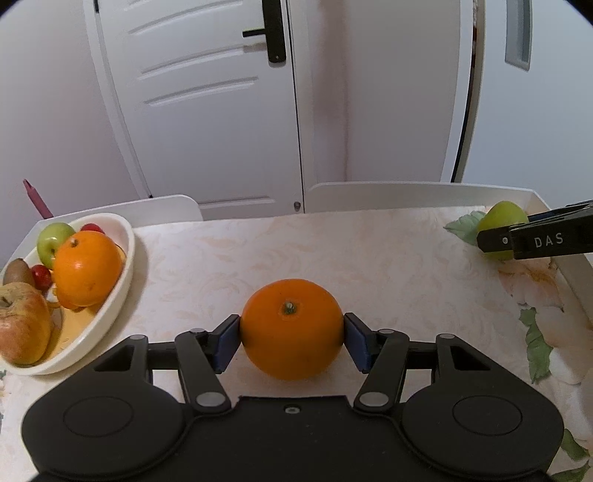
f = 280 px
- Estimate depth: the surface at <332, 386>. Report lengths in inches. Number only.
= 5.9
- What's the z-distance of the table at pixel <371, 267> from the camera? Report lengths in inches. Number only.
= 8.4
- the depth at the white bowl at pixel <127, 269>? Report lengths in inches. Number only.
= 7.4
- What depth does the camera see the white door at pixel <208, 111> at? Report lengths in inches. Number only.
= 37.7
- What's the camera's distance to the surface at <260, 207>? Report lengths in inches. Number only.
= 51.4
- how far between the white door at pixel <208, 111> and the table at pixel <371, 267>
Report lengths in inches. Number only.
= 40.6
